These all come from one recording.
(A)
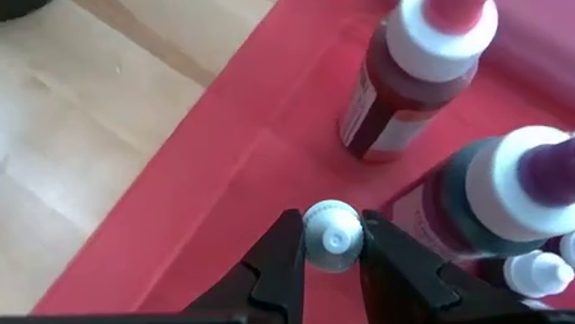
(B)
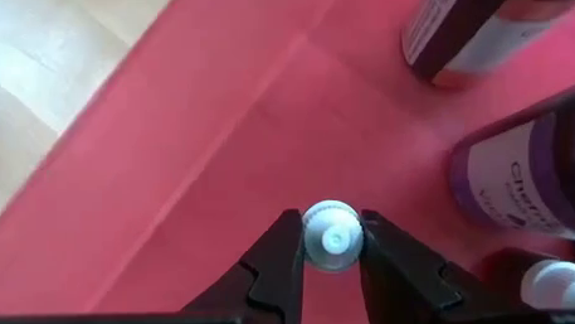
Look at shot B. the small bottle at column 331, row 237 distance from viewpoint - 3.8 in
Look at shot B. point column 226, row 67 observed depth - 6.1 in
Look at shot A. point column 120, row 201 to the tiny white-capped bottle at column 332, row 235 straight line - 2.6 in
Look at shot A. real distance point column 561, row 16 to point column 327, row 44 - 4.1 in
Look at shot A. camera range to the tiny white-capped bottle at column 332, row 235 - 3.8 in
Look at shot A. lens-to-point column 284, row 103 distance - 8.1 in
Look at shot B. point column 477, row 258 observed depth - 5.6 in
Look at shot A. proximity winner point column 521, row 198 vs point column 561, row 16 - point column 521, row 198
